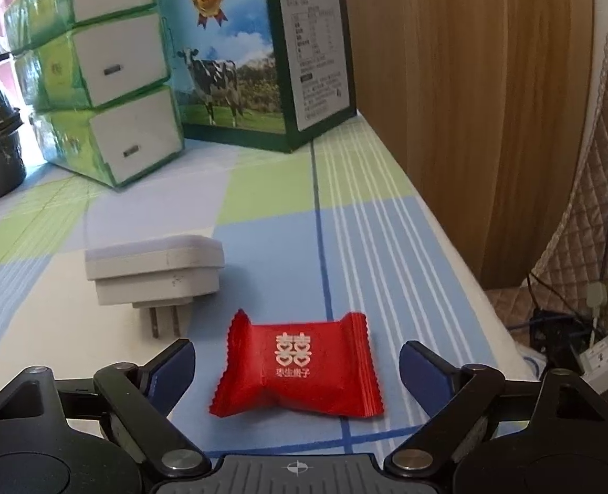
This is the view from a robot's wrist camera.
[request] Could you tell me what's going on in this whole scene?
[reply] A gripper is reaching over a table with a checked and striped cloth, with a small shiny wrapped packet between its fingers and a plug adapter lying nearby. Behind them are a stack of green and white packages and a carton with a cow pictured on it. A wooden panel and some cables are visible on the right.
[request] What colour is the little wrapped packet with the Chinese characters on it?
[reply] It is red.
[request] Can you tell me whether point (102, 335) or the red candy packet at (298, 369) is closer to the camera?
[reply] The nearer one is the red candy packet at (298, 369).
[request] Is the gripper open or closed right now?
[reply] The gripper is open.
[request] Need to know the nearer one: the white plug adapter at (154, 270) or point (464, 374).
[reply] Pretty sure it's point (464, 374).
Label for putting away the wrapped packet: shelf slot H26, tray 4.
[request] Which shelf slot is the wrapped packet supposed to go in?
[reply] Slot H26
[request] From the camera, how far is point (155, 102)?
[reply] Maybe 35.8 centimeters.
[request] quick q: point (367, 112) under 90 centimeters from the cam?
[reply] yes
